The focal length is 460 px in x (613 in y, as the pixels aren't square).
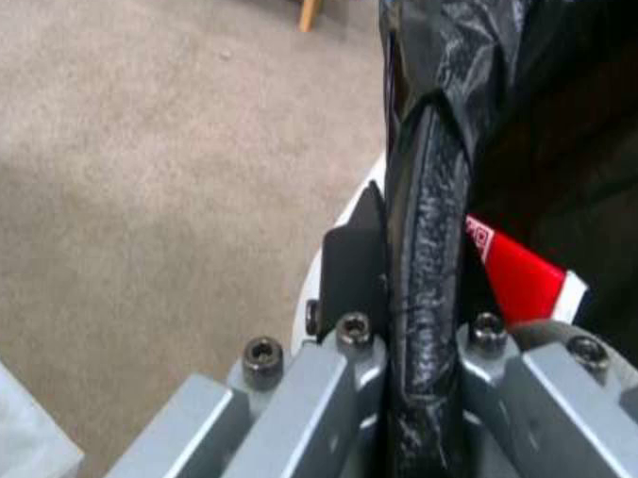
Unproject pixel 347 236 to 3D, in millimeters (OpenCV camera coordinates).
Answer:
(7, -1, 115)

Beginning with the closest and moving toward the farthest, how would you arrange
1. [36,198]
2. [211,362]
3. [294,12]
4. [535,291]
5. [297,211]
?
[535,291] < [211,362] < [36,198] < [297,211] < [294,12]

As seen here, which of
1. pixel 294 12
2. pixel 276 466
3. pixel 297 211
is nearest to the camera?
pixel 276 466

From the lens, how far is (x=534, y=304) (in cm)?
15.1

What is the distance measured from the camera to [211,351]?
2.332 feet

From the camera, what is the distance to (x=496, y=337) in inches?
3.55

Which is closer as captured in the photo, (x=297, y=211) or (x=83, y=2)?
(x=297, y=211)

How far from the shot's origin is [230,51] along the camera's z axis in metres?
1.266

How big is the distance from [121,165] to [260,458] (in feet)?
2.964

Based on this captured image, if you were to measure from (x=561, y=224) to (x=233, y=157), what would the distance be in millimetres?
857

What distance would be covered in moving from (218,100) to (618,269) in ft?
3.352

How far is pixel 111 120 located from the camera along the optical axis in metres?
0.956

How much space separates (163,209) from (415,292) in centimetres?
82.1

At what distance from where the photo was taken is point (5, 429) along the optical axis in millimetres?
259

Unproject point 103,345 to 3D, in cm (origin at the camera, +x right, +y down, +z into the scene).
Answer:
(-30.2, 11.1, 66.8)

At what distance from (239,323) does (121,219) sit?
9.90 inches

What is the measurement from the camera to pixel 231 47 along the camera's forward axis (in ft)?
4.202

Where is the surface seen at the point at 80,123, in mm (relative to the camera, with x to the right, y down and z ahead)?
(-464, -170, 920)

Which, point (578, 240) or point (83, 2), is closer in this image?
point (578, 240)

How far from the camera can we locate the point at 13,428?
0.269m

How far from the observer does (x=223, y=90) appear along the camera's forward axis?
3.756 ft

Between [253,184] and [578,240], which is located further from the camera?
[253,184]

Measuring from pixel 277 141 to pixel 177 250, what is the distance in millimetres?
362
